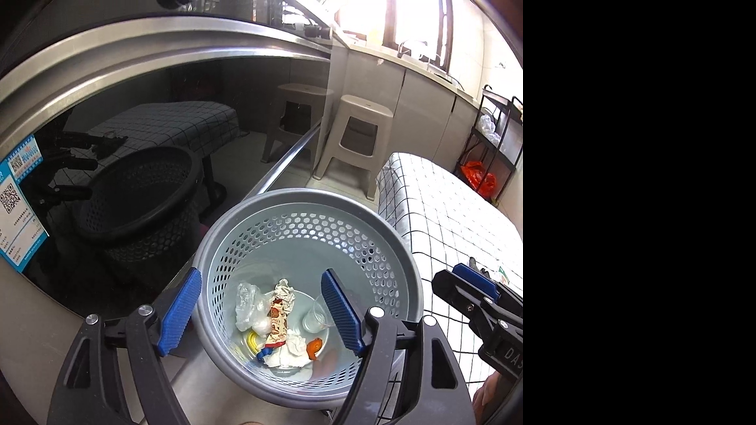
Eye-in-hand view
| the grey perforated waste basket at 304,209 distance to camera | 0.288 m. |
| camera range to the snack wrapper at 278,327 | 0.325 m. |
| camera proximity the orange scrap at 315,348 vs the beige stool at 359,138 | The orange scrap. |
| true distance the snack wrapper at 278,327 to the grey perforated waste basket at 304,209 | 0.216 m. |
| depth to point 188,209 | 0.277 m. |
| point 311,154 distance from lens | 0.778 m. |
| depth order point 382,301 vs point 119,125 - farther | Point 119,125. |
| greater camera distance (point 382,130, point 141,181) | Point 382,130. |
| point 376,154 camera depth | 0.825 m. |
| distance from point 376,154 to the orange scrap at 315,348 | 0.879 m. |
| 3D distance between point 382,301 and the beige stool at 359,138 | 0.838 m. |
